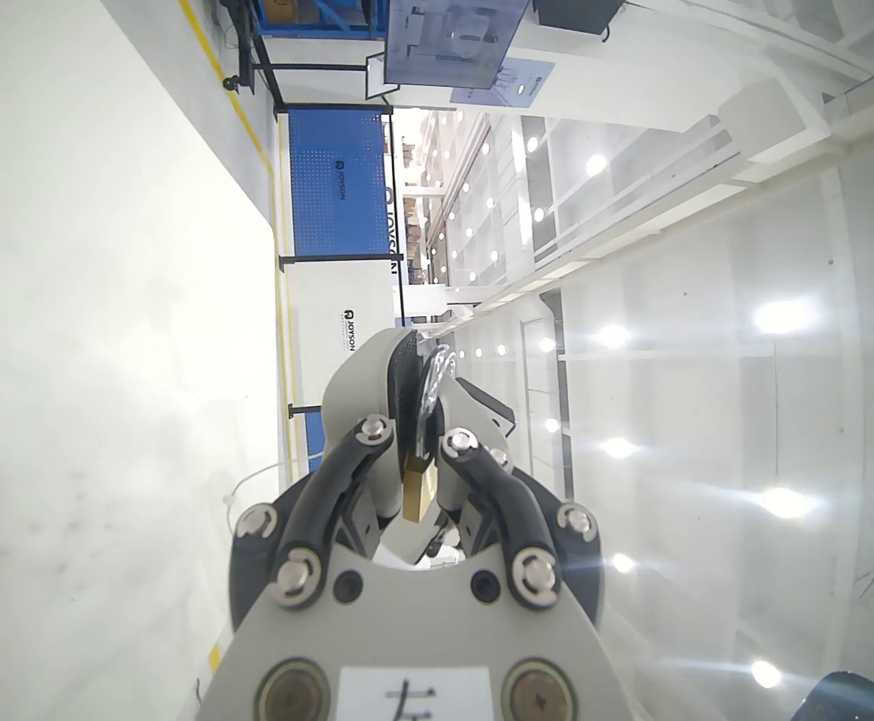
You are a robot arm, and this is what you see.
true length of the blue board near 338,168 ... 50.5 in.
